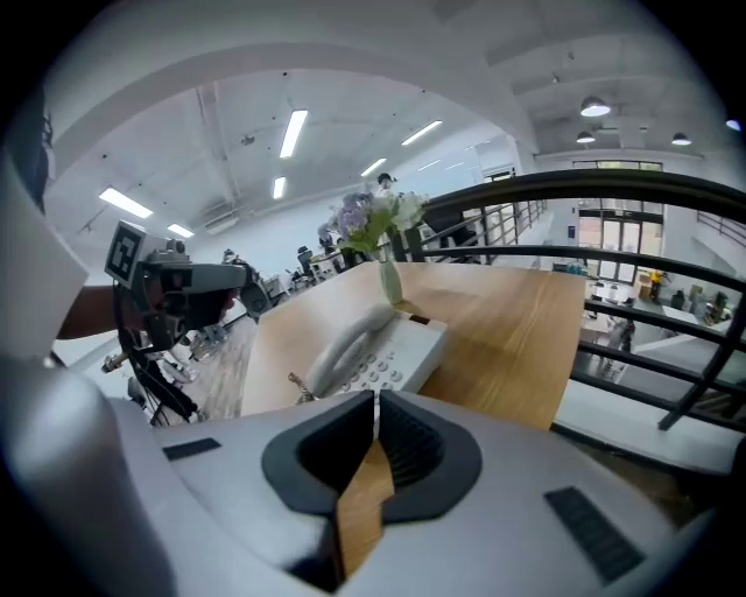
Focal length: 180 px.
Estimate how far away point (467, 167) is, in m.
3.475
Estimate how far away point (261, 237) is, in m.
4.668
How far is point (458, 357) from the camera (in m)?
0.266
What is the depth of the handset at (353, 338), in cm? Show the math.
Physical size ~ 19.4 cm
Edges: (308, 389), (384, 304)
Size in the image = sqrt((384 - 308)**2 + (389 - 304)**2) = 114 px
Distance = focal length * physical size / size in the image = 180 * 19.4 / 114 = 30.6 cm
